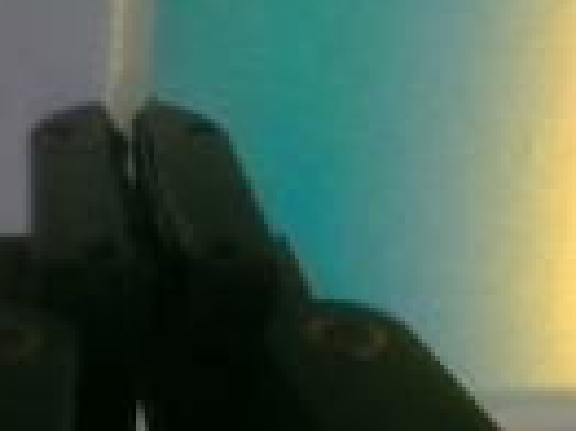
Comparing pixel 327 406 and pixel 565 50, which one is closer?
pixel 327 406

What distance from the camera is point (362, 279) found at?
10.9 centimetres

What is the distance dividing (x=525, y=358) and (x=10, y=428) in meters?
0.074

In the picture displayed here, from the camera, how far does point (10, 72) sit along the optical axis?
0.572 feet

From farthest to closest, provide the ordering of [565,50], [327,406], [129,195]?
1. [565,50]
2. [129,195]
3. [327,406]

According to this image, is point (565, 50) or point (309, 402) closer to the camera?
point (309, 402)

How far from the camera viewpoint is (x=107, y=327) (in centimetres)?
7.1

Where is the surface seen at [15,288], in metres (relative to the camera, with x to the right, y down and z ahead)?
(-0.022, 0.006, 0.077)

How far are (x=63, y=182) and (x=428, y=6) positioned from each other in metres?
0.042

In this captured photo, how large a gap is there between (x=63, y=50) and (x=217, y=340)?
0.408 feet

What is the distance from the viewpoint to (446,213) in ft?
0.357

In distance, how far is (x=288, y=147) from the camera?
0.101 metres

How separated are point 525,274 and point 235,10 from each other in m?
0.044

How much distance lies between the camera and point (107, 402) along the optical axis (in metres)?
0.073

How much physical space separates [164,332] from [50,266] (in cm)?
1.0

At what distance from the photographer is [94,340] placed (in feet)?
0.235

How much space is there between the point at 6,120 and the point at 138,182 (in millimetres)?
99

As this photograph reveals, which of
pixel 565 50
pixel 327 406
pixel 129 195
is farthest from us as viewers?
pixel 565 50

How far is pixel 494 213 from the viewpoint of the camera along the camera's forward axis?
0.362 ft

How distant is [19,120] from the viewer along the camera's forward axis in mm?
177

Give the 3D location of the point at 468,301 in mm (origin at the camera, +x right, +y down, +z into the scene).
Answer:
(18, 9, 113)

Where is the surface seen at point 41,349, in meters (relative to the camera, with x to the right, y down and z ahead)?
(-0.017, 0.009, 0.064)
